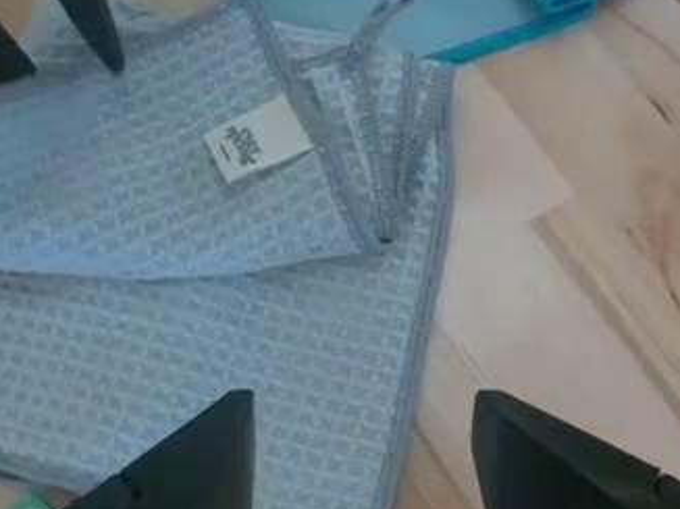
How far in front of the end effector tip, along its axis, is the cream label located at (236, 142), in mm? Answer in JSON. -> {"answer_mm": 149}
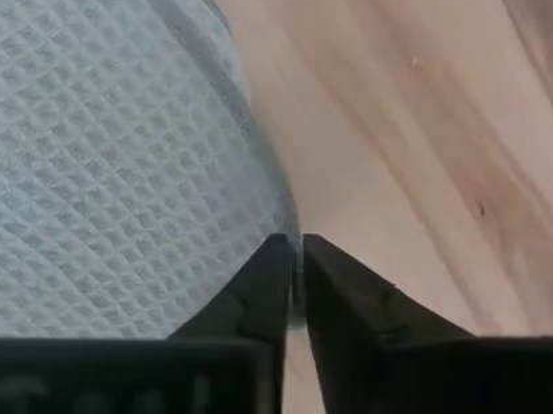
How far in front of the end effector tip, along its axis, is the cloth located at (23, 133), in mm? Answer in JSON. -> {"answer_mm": 33}
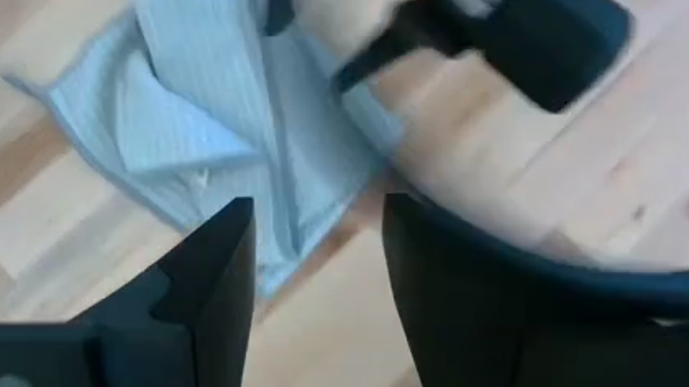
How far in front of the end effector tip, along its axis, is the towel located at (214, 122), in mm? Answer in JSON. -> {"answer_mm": 251}
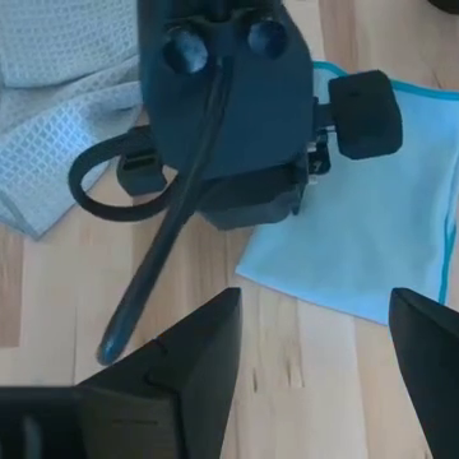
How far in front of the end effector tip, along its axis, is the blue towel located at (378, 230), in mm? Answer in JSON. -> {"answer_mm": 224}
